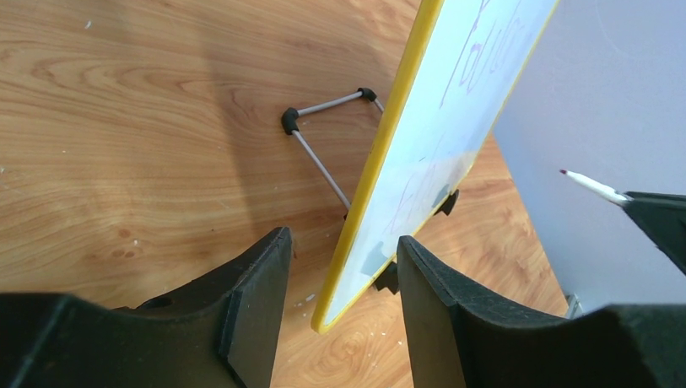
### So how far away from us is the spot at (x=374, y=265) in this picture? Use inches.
about 9.4 in

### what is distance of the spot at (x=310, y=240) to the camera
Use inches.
about 10.8 in

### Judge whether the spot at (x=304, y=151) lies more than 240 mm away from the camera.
yes

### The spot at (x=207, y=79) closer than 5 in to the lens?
no

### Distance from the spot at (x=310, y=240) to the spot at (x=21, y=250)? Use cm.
about 16.5 cm

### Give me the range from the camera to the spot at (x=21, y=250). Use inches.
about 6.1 in

